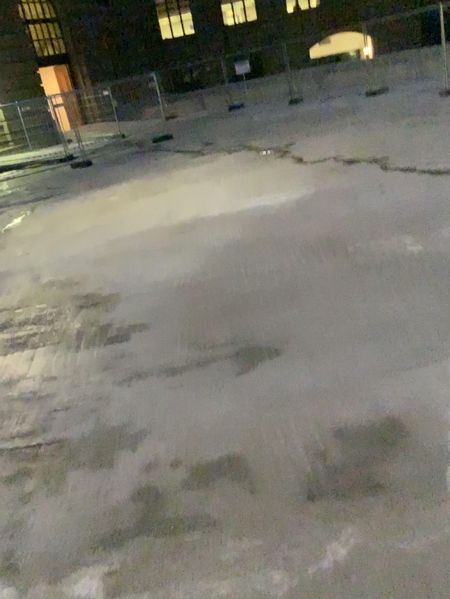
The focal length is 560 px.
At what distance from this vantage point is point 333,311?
374 centimetres

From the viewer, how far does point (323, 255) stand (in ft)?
15.8

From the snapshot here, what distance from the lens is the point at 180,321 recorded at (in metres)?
4.10

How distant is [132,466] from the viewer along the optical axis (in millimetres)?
2588

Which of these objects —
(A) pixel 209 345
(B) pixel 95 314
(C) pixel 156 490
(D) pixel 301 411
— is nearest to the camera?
(C) pixel 156 490

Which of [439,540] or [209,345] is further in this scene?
[209,345]

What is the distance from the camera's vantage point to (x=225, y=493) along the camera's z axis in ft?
7.57

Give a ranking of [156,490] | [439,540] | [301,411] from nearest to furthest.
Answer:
[439,540] → [156,490] → [301,411]

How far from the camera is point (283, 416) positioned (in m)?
2.73

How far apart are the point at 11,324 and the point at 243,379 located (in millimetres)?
2529

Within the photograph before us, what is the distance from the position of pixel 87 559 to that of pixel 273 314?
217 centimetres

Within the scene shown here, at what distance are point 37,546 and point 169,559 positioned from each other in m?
0.58

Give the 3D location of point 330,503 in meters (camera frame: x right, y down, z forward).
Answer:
(0.40, 0.78, 2.15)

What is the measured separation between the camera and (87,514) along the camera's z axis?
7.69 ft

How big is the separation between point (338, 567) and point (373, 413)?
0.88 m

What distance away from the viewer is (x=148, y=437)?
9.13ft

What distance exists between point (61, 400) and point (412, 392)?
1.98 metres

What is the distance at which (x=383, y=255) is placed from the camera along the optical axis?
4536 millimetres

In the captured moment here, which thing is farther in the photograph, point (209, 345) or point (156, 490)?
point (209, 345)

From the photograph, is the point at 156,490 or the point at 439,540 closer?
the point at 439,540

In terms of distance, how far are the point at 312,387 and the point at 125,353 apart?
4.69 ft

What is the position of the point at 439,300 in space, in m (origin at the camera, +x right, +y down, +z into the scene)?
(1.36, 0.01, 3.58)

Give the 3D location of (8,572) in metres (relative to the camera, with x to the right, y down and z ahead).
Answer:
(-0.82, 1.04, 2.13)
